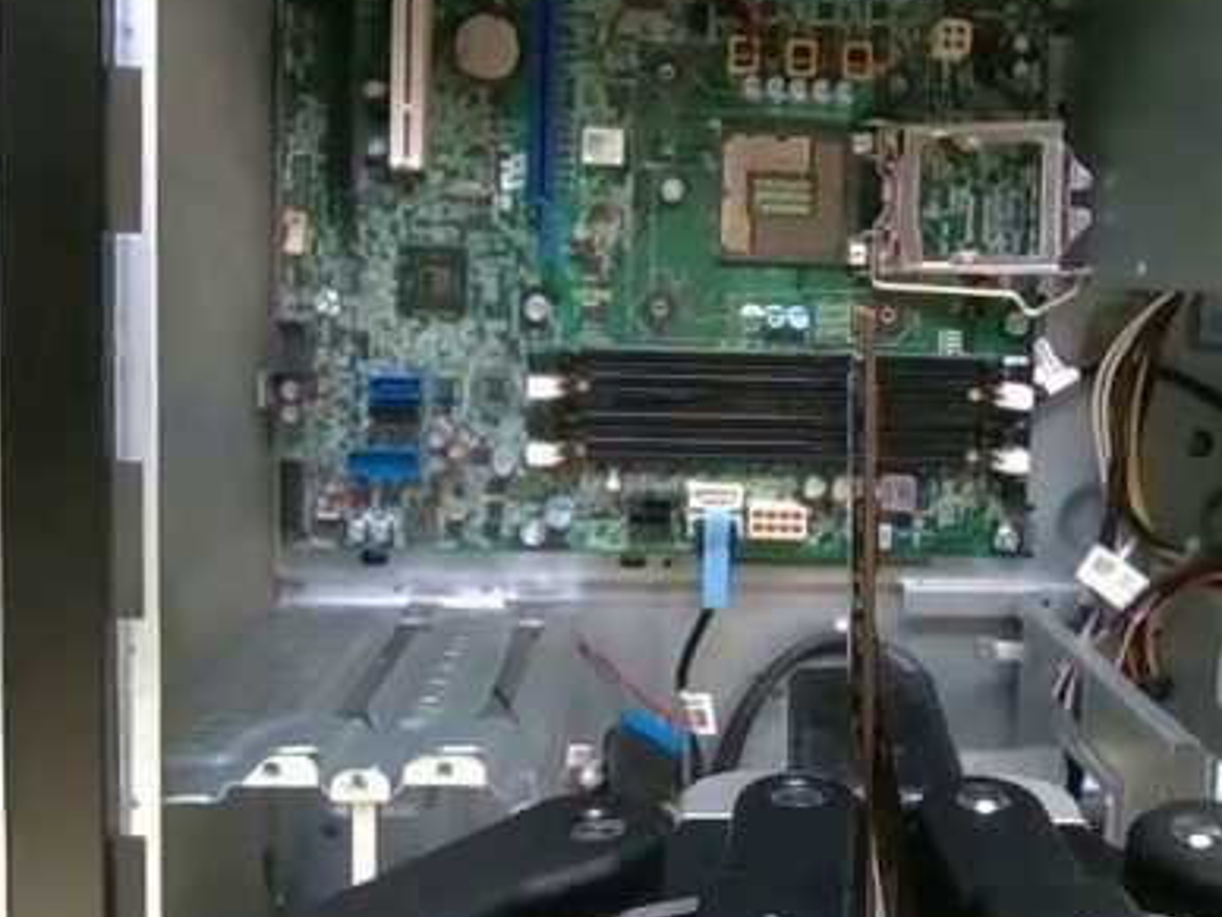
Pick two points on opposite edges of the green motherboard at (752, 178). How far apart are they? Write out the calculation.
Real size ≈ 24.2 cm
Opposite edges: (280, 161), (1058, 190)
Size in the image = sqrt((1058 - 280)^2 + (190 - 161)^2) = 779 px
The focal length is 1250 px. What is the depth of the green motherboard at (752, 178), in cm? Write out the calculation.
Depth = focal length * real size / size in the image = 1250 * 24.2 / 779 = 38.8 cm
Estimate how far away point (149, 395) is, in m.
0.244
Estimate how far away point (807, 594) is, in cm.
42.7
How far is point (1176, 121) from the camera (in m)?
0.326
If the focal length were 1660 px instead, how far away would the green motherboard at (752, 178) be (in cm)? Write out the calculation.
Depth = focal length * real size / size in the image = 1660 * 24.2 / 779 = 51.6 cm
